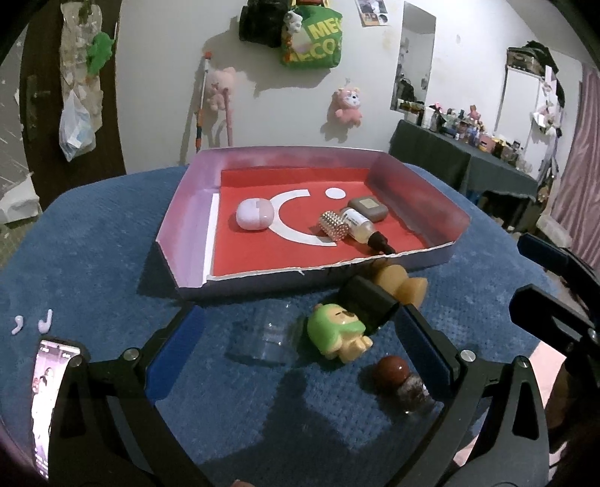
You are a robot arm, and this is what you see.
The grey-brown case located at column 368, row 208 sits 299 millimeters from the camera.
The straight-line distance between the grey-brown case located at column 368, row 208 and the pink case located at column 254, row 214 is 150 millimeters.
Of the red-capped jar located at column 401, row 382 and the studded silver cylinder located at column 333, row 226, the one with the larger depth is the studded silver cylinder.
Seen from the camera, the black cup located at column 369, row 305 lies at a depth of 167 millimeters.
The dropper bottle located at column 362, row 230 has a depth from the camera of 257 millimeters.
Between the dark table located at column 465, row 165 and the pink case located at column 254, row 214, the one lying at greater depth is the dark table.
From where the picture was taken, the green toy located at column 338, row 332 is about 142 millimeters away.
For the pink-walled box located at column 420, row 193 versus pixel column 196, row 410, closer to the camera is pixel column 196, row 410.
